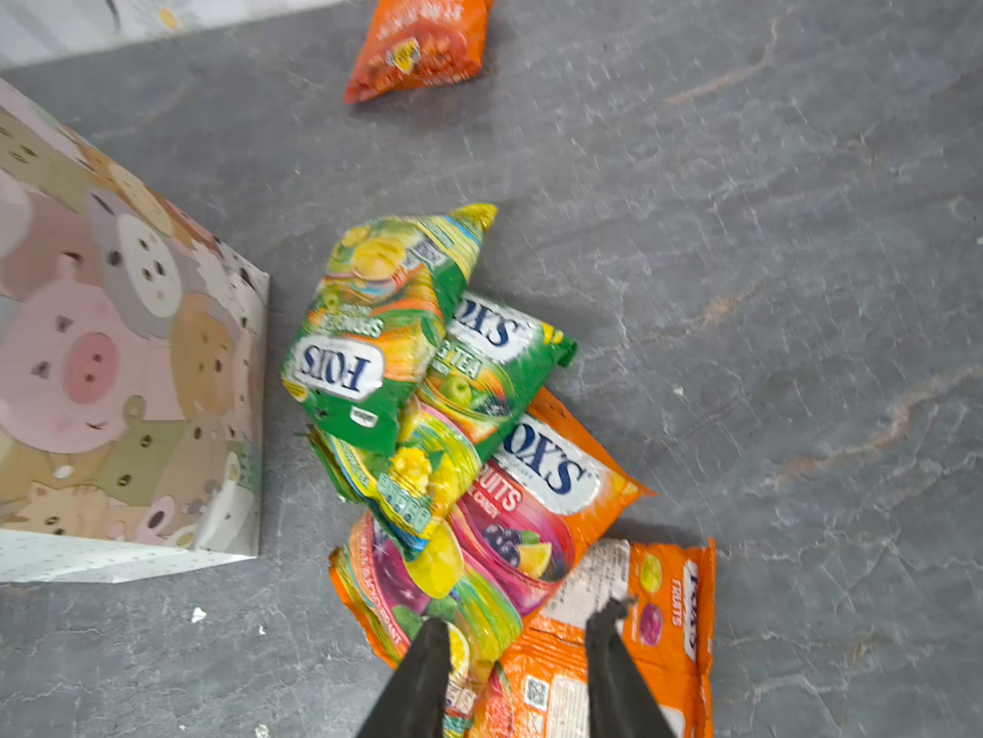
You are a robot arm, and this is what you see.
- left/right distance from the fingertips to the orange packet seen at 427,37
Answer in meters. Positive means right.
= -0.066
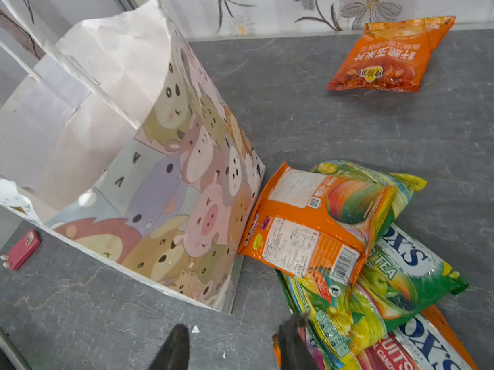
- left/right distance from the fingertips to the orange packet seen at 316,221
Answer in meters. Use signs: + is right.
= +0.094
